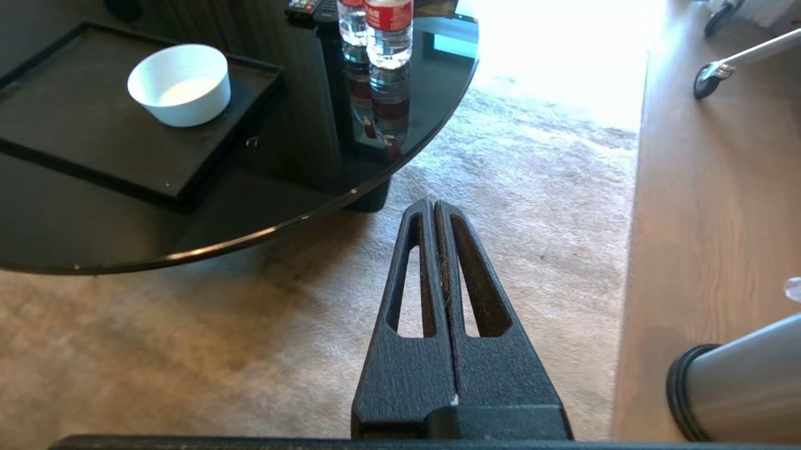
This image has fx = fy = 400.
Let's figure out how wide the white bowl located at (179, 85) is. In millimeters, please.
119 mm
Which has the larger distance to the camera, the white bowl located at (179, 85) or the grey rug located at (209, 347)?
the grey rug
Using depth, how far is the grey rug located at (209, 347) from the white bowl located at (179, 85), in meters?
0.507 m
